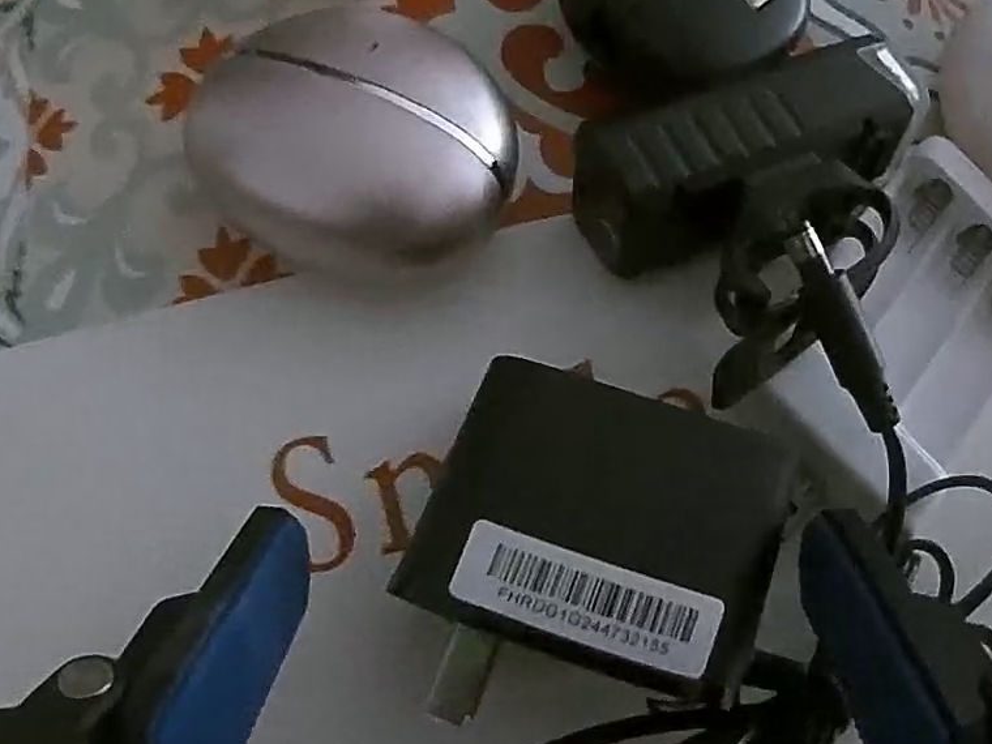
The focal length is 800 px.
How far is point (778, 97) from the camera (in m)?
0.140
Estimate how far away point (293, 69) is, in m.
0.132
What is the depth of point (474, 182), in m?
0.135
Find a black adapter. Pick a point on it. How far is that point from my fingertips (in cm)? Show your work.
Where the fingertips would meet: pixel (552, 519), depth ~ 13.1 cm
Black adapter: pixel (602, 527), depth ~ 11.2 cm
Forward = object depth - fingertip depth = 11.2 - 13.1 = -1.9 cm
Right of the fingertips ~ 0.7 cm
Down from the fingertips ~ -0.4 cm
Distance = sqrt(forward**2 + right**2 + down**2) = sqrt((-1.9)**2 + 0.7**2 + (-0.4)**2) = 2.1 cm
